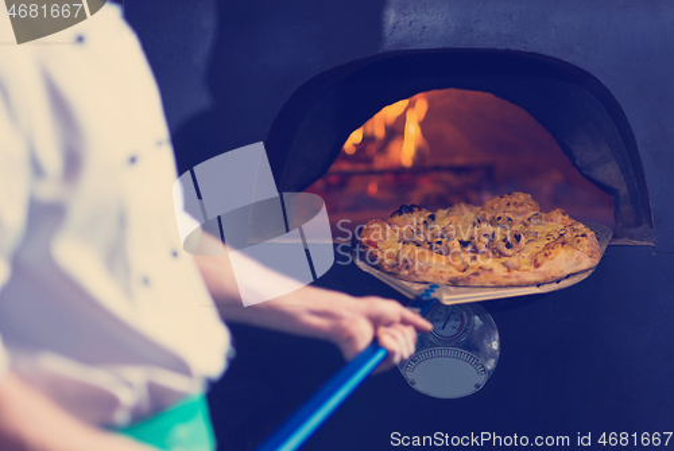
[request] How far do you reckon the oven arch opening near (471, 72) is from the baked pizza near (480, 244)?
[reply] Estimated: 25.8 cm.
[request] Let me know the length of the baked pizza.
[reply] 32.4 cm.
[request] How far away from the viewer does the oven arch opening sit?
[reply] The camera is 88.1 cm from the oven arch opening.
